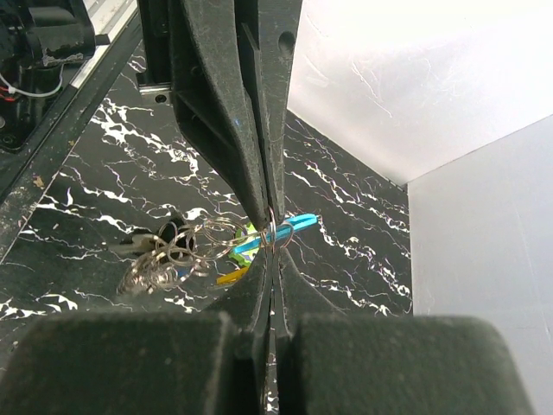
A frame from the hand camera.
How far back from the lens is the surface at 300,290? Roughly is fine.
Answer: approx. 4 in
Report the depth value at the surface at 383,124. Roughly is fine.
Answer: approx. 30 in
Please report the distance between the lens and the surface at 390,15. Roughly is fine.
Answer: approx. 22 in
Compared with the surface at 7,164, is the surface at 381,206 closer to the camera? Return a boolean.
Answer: false
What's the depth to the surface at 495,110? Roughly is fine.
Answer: approx. 27 in
